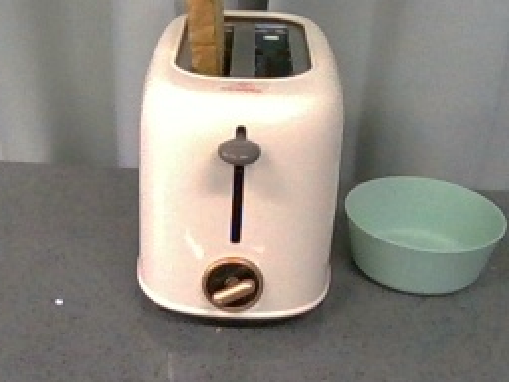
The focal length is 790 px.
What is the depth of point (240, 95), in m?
0.467
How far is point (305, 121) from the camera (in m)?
0.465
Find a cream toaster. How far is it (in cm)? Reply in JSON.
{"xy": [242, 145], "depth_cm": 45.1}
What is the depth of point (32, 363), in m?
0.513
